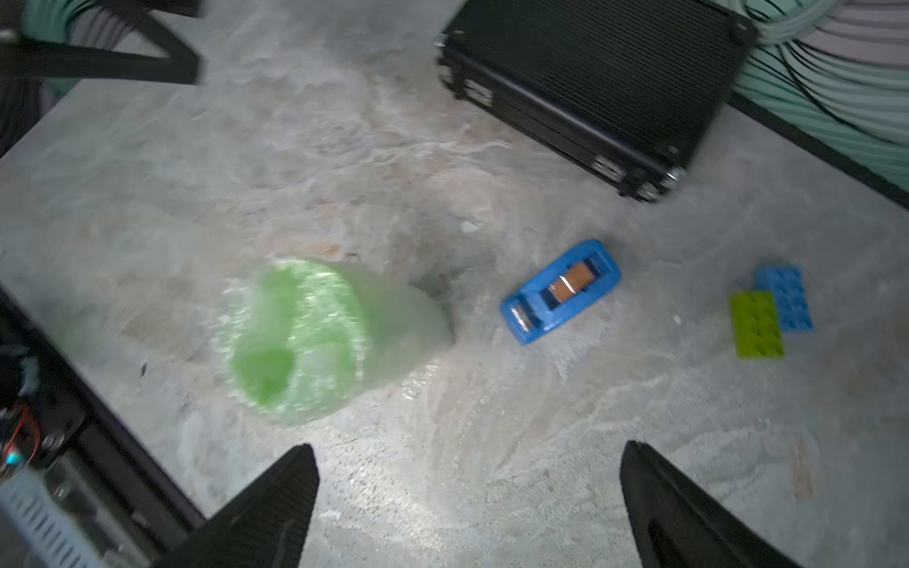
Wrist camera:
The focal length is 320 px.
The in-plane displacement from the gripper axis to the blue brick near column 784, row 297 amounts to 341 millimetres to the right and 76 millimetres down.
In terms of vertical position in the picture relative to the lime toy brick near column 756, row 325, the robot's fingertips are further down.
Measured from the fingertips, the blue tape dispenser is 254 millimetres away.
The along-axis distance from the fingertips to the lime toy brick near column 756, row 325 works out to 217 millimetres.
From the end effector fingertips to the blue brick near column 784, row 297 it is 421 millimetres.
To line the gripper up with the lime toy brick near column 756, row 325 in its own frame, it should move 306 millimetres to the right and 98 millimetres down.
